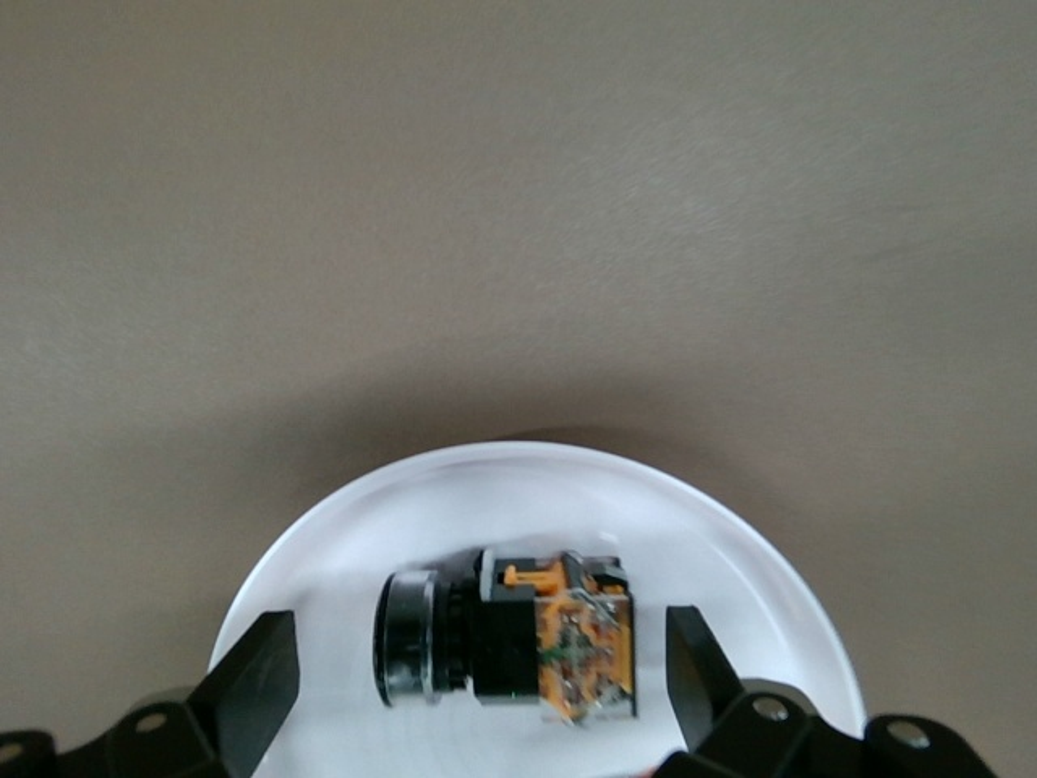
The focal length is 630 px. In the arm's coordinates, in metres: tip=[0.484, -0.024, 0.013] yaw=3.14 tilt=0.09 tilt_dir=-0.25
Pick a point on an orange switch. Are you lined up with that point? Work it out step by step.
Orange switch: at (506, 634)
Where the gripper would land: (480, 619)
Error right in the image ≈ 0.008 m
Error up in the image ≈ -0.001 m
Image right, in the arm's axes = (cos(yaw), sin(yaw)) = (cos(3.14), sin(3.14)) = (-1.000, 0.002)
Image up, in the arm's axes = (-sin(yaw), cos(yaw)) = (-0.002, -1.000)
Move = error right · image right + error up · image up = 0.008 · (-1.000, 0.002) + (-0.001) · (-0.002, -1.000) = (-0.008, 0.001) m
Goal = tip + move = (0.484, -0.024) + (-0.008, 0.001) = (0.476, -0.023) m
Distance to move = √((-0.008)² + 0.001²) = 0.008 m
Lined up (within 0.02 m)? 0.008 < 0.02, so yes
